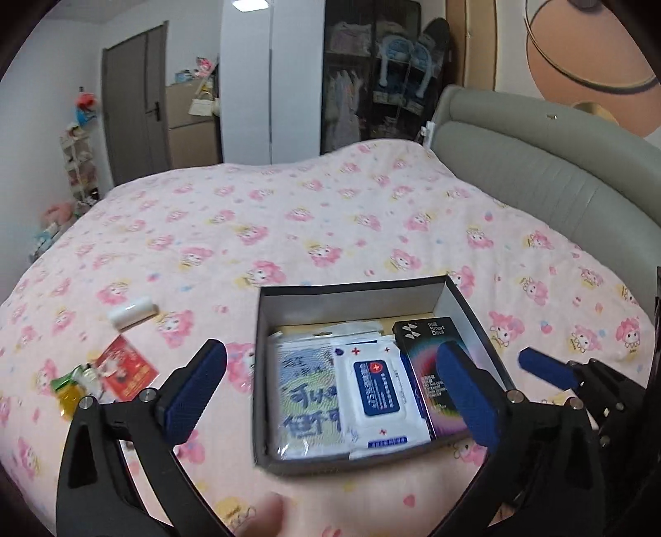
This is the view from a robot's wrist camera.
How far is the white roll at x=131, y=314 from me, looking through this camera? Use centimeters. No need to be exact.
It's about 37 cm away.
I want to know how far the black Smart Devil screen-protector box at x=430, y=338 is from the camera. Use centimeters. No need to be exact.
Depth: 34 cm.
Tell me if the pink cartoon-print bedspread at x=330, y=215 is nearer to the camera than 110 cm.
yes
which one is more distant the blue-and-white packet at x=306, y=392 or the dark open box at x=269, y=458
Probably the blue-and-white packet.
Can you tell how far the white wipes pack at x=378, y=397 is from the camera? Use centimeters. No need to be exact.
Approximately 26 cm.
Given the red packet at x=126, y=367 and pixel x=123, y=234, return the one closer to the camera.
The red packet at x=126, y=367 sits closer.
